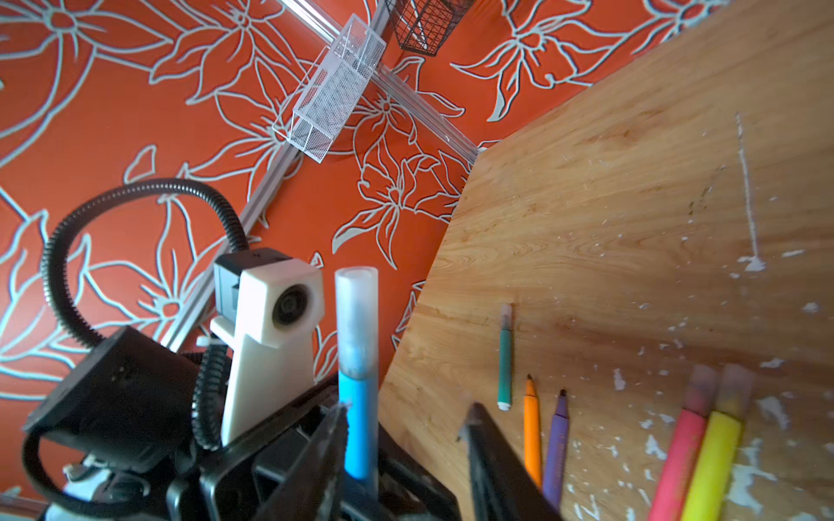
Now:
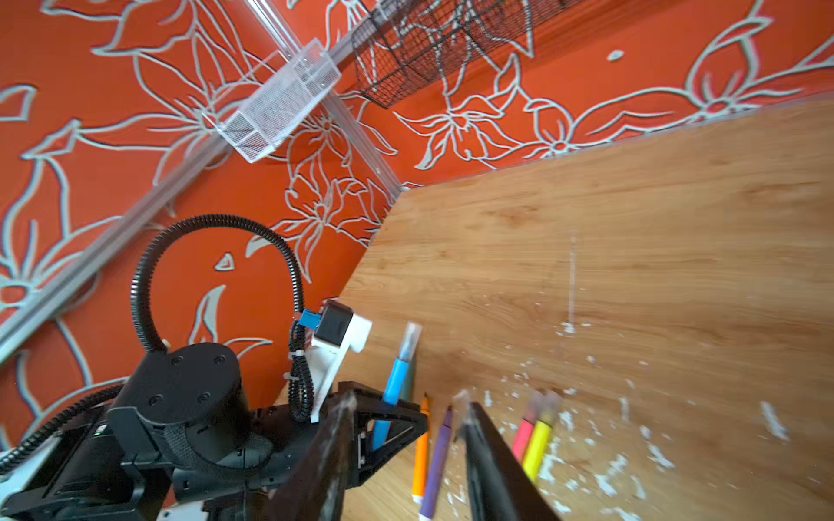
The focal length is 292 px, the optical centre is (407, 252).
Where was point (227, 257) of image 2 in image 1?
[316, 256]
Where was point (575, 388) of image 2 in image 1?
[784, 358]
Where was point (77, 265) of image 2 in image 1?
[205, 280]
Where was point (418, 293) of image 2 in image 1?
[508, 259]
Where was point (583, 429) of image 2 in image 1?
[816, 426]
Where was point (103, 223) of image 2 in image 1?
[217, 243]
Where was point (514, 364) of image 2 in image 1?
[658, 330]
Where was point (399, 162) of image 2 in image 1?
[468, 121]
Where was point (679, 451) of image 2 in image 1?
out of view
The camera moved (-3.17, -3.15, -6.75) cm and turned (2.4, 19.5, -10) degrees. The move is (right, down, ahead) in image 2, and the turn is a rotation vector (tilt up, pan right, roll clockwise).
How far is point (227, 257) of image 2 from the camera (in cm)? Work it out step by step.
In image 1: (316, 256)
Lens distortion: small
Without the rotation = (316, 256) rotated by (-2.4, -19.5, 10) degrees = (189, 241)
Shift in x = 189 - 227 = -38 px
Pixels from centre = 189 - 407 = -218 px
Depth = (focal length · move right - pixels from centre · move ahead) / shift = (292 · (-3.17) - (-218) · (-6.75)) / (-38) = (-925.64 - 1471.5) / (-38) = -2397.14 / (-38) = 63.1 cm
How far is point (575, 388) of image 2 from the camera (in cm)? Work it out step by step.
In image 1: (784, 358)
Lens distortion: small
Without the rotation = (784, 358) rotated by (-2.4, -19.5, 10) degrees = (582, 382)
Shift in x = 582 - 575 = 7 px, too small to triangulate
Depth by eye ≈ 34.2 cm
